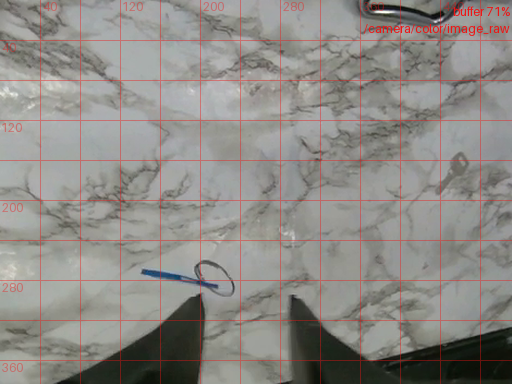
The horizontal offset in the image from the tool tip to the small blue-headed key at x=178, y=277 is 6.8 centimeters to the left.
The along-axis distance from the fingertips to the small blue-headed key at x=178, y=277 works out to 14.1 centimeters.
